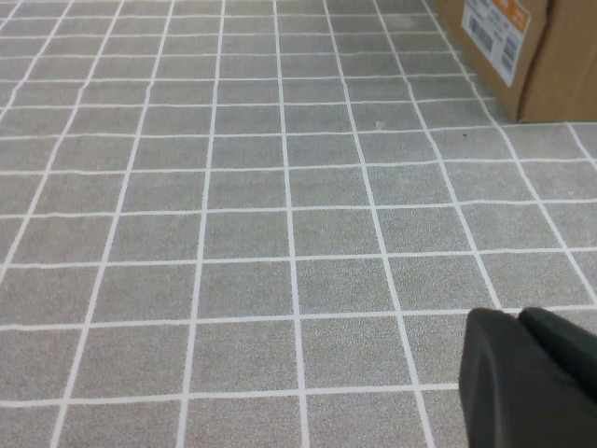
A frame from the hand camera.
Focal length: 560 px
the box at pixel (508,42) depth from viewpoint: 40 cm
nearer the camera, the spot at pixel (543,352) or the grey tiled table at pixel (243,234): The spot at pixel (543,352)
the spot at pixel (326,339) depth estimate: 26 cm
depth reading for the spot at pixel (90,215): 33 cm
